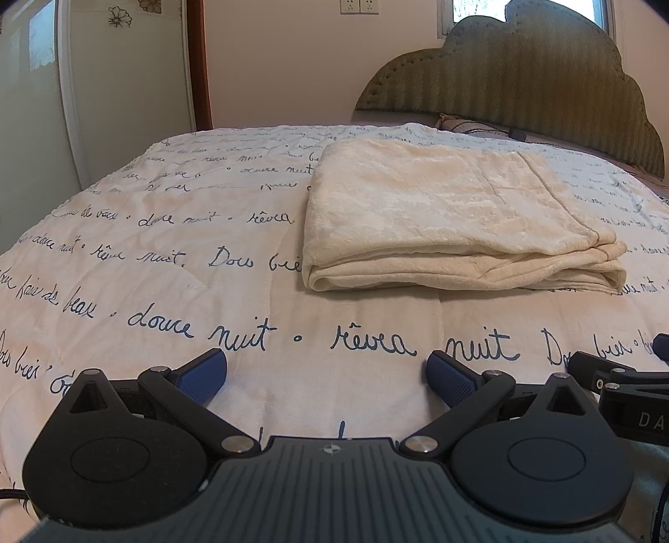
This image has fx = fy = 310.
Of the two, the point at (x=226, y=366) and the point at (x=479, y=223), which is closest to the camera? the point at (x=226, y=366)
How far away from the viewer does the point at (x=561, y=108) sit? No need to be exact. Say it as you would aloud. one hundred eleven centimetres
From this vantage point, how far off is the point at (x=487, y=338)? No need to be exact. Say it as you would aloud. seventeen centimetres
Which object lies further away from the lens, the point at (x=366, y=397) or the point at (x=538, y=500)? the point at (x=366, y=397)
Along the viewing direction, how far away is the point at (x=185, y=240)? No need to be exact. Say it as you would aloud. twenty-four centimetres
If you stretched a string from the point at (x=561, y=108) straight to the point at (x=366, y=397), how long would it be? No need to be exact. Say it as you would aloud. one hundred seventy-four centimetres
